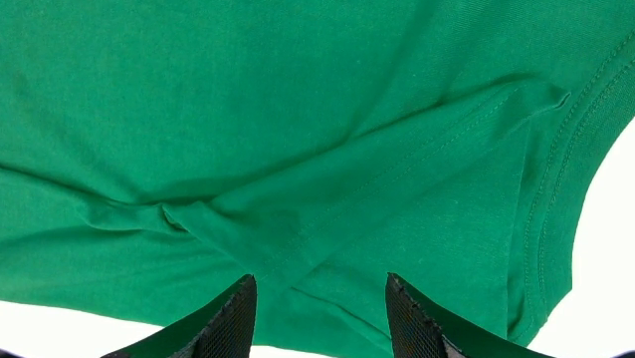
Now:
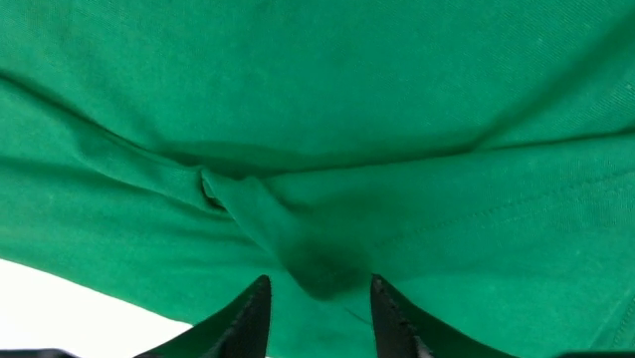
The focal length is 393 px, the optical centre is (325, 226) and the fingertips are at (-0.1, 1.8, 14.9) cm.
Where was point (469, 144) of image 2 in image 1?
[340, 139]
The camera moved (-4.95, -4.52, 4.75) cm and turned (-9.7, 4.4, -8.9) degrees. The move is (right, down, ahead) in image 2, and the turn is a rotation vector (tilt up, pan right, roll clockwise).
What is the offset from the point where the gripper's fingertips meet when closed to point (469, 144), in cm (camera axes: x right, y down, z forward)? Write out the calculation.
In image 1: (340, 139)
Lens distortion: small
With the camera's turn undone = (340, 139) rotated by (9.7, -4.4, 8.9) degrees = (329, 67)
Disparity in x = 329 - 469 = -140 px
Pixels from centre = 329 - 325 = 4 px
Depth = (focal length * move right - pixels from centre * move ahead) / disparity = (393 * (-4.95) - 4 * 4.75) / (-140) = (-1945.35 - 19) / (-140) = -1964.35 / (-140) = 14.0 cm
Right of the camera = (x - centre x) * depth / focal length = (469 - 325) * 14.0 / 393 = 5.1 cm
Down from the camera = (y - centre y) * depth / focal length = (144 - 226) * 14.0 / 393 = -2.9 cm
From the fingertips = (right, down, depth) - fingertips = (5.1, -2.9, 14.0) - (-0.1, 1.8, 14.9) = (5.2, -4.7, -0.9) cm
Would the fingertips close on that exact spot? no
